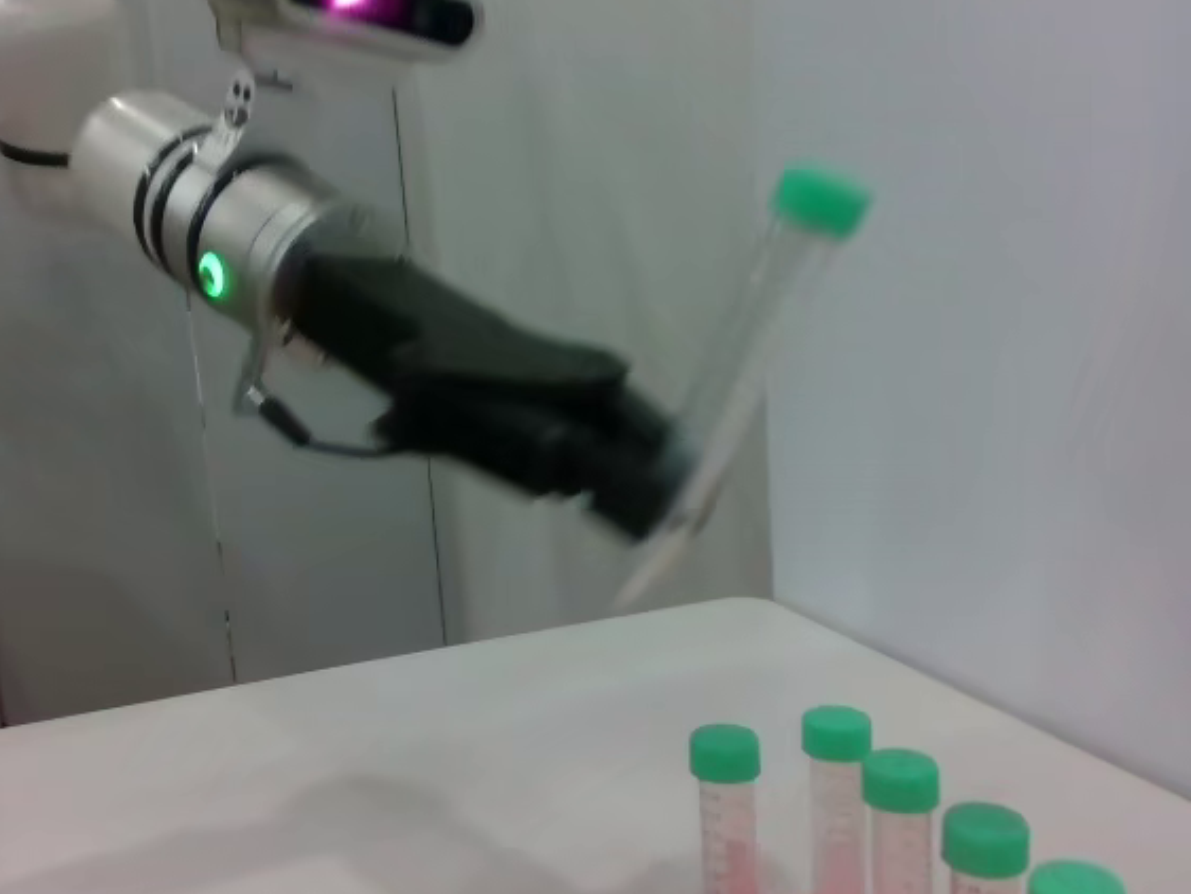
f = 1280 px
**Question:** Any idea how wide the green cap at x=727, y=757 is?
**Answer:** It's about 21 millimetres across.

